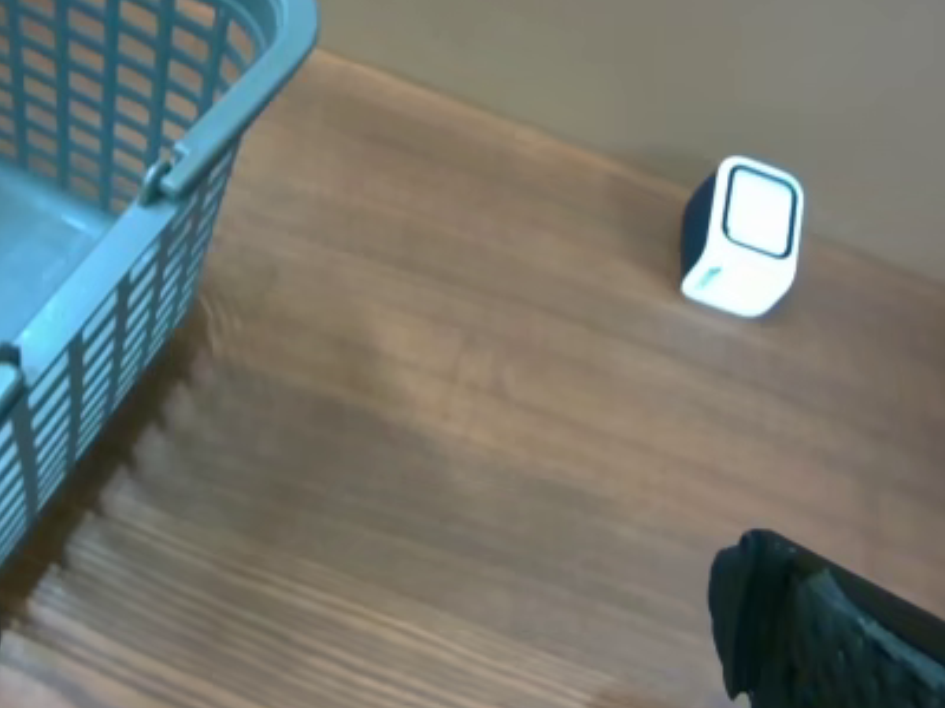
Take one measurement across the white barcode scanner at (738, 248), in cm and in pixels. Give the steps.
Physical size ~ 14.7 cm
Edge pixels: (731, 312), (750, 158)
Size in pixels = sqrt((750 - 731)**2 + (312 - 158)**2) = 155 px
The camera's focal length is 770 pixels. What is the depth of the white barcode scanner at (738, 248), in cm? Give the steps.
Distance from the camera = focal length * physical size / size in pixels = 770 * 14.7 / 155 = 73.0 cm
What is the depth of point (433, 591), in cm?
51.7
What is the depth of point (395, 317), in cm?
63.6
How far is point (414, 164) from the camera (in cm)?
74.0
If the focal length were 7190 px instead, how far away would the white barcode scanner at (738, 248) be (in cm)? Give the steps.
Distance from the camera = focal length * physical size / size in pixels = 7190 * 14.7 / 155 = 681.9 cm
